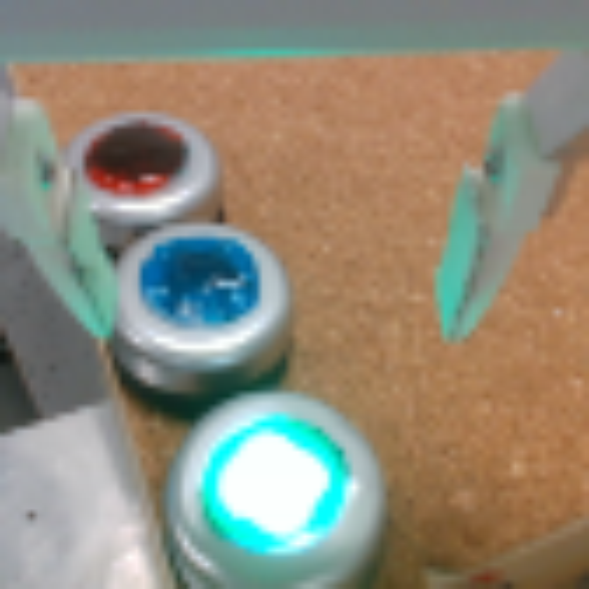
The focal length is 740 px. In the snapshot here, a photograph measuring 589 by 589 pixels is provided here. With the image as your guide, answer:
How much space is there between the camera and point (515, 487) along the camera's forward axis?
10.39 inches

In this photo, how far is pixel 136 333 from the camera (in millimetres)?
254

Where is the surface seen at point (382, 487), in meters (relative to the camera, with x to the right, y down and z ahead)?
(0.025, 0.059, 0.226)

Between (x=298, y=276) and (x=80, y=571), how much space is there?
19.16 inches

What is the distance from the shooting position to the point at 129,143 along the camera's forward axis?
0.311 m

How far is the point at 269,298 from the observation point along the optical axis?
0.266 m

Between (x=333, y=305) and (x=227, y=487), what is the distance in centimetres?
11.4

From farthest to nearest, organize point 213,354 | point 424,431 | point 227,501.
point 424,431, point 213,354, point 227,501

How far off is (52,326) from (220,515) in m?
1.348

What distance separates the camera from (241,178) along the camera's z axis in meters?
0.363

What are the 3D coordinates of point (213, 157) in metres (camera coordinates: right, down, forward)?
(-0.038, -0.059, 0.317)

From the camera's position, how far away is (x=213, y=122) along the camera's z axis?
390 millimetres

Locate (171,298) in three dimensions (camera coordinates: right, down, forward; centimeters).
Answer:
(-4.6, 0.1, 26.0)

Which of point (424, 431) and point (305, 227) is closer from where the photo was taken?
point (424, 431)

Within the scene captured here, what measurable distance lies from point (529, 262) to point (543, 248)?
1.2cm

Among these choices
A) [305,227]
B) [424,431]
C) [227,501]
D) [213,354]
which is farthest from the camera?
[305,227]

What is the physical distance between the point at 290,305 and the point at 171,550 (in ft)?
0.311

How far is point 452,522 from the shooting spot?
0.835ft

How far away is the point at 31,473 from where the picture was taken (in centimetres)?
73.8

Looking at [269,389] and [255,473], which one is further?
[269,389]

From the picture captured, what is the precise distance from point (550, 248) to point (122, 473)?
1.758ft

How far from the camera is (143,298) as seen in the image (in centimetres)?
26.0

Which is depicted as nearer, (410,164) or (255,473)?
(255,473)
